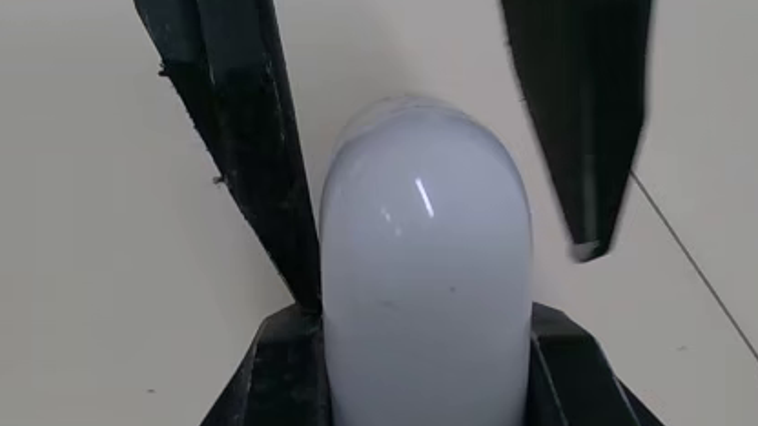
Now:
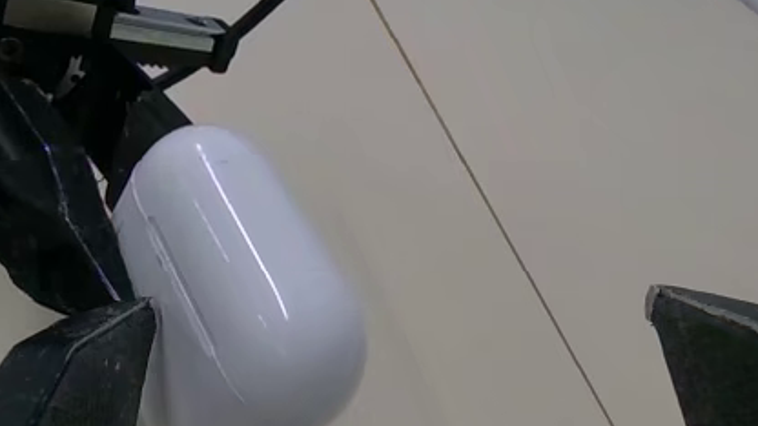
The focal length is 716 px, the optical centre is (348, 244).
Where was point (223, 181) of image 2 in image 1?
moved
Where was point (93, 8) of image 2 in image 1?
moved
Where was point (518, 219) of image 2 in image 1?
hidden
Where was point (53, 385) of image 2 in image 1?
on the gripper
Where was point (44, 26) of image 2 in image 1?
moved
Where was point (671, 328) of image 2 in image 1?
on the gripper
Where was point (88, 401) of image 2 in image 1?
on the gripper
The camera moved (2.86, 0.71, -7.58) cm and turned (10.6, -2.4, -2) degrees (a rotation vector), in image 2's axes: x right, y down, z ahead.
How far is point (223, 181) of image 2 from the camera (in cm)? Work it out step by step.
Same point in image 1: it moved, so can't triangulate
Estimated depth ≈ 10.8 cm
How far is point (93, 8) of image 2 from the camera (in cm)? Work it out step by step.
Same point in image 1: it moved, so can't triangulate
Estimated depth ≈ 14.9 cm
